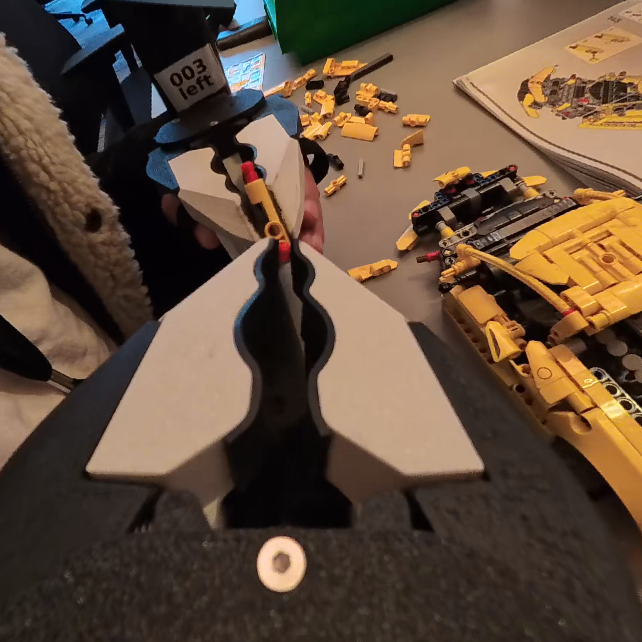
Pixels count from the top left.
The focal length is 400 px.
The range from the camera to the half-built yellow car @ x=578, y=326 is 7.8 inches.
The distance from the camera to the open instruction booklet @ x=619, y=97 is 13.5 inches.
The scene depth at the spot at pixel x=538, y=178 is 12.6 inches.
The spot at pixel x=586, y=178 sits 12.2 inches from the camera.
As for the spot at pixel x=613, y=486 and the spot at pixel x=126, y=366, the farther away is the spot at pixel x=613, y=486.
The vector from the spot at pixel x=613, y=486 to the open instruction booklet @ x=619, y=97 has a length of 12.8 inches.
Out of the spot at pixel x=633, y=288 and the spot at pixel x=494, y=314, closest to the camera is the spot at pixel x=633, y=288.
The segment joining the half-built yellow car @ x=578, y=326 and the spot at pixel x=135, y=33 has a length of 10.7 inches.
